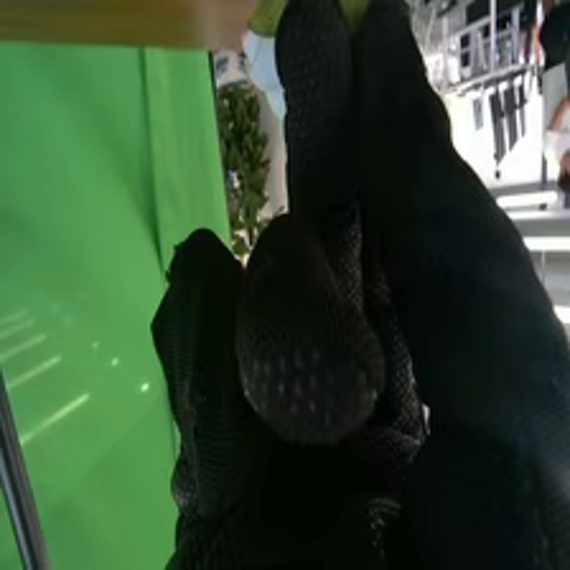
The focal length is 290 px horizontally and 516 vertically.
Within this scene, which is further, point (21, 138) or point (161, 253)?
point (161, 253)

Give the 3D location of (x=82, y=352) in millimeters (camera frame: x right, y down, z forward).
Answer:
(-750, 143, 1042)

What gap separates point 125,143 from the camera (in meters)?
1.117

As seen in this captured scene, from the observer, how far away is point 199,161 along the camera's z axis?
1320mm

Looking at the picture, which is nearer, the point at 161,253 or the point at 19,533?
the point at 19,533

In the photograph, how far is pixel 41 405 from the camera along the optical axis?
3.110ft

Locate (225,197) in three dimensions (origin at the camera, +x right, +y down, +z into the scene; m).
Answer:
(-0.311, -0.239, 1.425)

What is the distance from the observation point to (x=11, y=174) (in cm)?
85.8

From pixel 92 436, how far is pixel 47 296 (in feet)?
1.079

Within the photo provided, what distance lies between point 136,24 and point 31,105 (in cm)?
86.7

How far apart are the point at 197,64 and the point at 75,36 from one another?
3.587ft

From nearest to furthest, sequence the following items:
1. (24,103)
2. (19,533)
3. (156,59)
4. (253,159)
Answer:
(19,533) < (24,103) < (156,59) < (253,159)

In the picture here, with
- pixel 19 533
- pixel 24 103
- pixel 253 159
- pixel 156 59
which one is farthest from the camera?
pixel 253 159

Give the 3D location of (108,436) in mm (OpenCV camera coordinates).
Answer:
(-702, 337, 1113)

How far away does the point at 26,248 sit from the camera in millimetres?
903

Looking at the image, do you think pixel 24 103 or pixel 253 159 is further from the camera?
pixel 253 159

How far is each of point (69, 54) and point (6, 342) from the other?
55.2cm

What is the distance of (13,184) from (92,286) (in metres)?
0.282

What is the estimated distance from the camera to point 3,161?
0.841m

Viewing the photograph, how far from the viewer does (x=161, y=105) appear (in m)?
1.200

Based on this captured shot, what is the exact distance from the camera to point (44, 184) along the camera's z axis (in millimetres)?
927

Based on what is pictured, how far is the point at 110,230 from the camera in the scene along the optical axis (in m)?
1.093

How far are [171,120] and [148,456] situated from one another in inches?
32.35
